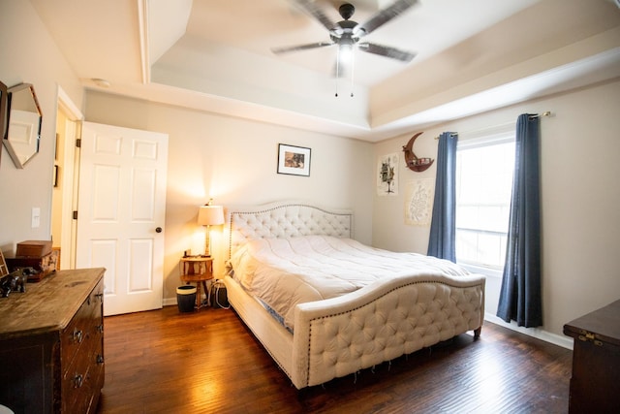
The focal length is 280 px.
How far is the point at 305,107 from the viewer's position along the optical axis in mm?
3824

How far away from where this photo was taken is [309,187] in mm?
4578

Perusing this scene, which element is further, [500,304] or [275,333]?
[500,304]

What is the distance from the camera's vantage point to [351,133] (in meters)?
4.62

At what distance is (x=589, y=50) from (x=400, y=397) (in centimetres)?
309

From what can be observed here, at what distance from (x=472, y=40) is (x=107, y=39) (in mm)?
3389

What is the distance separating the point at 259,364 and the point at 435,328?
1.54m

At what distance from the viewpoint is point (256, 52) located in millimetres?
3359

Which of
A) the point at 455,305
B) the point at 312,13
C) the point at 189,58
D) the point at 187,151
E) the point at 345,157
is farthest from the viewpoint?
the point at 345,157

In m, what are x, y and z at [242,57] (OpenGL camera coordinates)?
(-0.80, 1.78, -3.32)

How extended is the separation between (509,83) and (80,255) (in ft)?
15.7

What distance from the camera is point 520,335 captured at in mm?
2973

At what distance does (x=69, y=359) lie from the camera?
1.16m

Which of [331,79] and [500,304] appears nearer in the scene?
[500,304]

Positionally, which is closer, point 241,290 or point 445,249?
point 241,290

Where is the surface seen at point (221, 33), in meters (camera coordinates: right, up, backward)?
(-0.95, 1.87, -3.00)

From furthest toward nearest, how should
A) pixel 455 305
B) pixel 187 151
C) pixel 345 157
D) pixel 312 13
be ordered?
pixel 345 157, pixel 187 151, pixel 455 305, pixel 312 13

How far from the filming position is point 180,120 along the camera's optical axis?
3623 millimetres

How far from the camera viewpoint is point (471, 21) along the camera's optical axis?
8.80 ft

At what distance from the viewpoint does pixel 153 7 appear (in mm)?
2127

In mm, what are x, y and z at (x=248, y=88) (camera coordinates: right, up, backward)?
(-762, 1464, -3449)

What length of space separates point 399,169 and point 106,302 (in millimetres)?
4434

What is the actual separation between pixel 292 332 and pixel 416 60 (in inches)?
132
